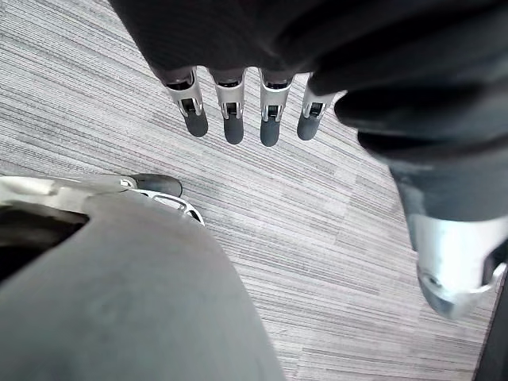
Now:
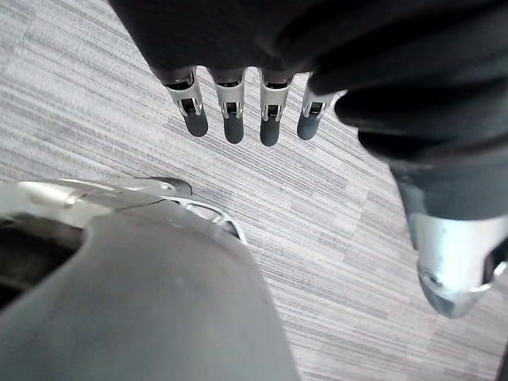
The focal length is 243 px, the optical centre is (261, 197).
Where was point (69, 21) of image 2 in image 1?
[42, 17]
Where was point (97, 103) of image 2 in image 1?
[78, 101]
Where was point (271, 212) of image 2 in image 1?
[263, 201]
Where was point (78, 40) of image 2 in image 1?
[53, 37]
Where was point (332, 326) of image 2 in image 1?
[327, 305]
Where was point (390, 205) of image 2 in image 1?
[378, 187]
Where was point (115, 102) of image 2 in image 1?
[97, 99]
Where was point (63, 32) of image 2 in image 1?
[36, 29]
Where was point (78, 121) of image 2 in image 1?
[60, 122]
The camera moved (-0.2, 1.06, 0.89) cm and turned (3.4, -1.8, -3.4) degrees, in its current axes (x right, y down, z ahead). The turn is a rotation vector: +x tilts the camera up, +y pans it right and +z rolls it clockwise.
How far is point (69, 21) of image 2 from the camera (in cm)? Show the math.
Match in image 1: (42, 17)
Lens distortion: too large to triangulate
Depth by eye ≈ 50.4 cm
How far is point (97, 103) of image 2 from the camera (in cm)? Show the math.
Match in image 1: (78, 101)
Lens distortion: small
With the camera's turn undone = (78, 101) rotated by (-3.4, 1.8, 3.4) degrees = (99, 109)
Shift in y = 109 - 103 = 6 px, too small to triangulate
Depth by eye ≈ 52.5 cm
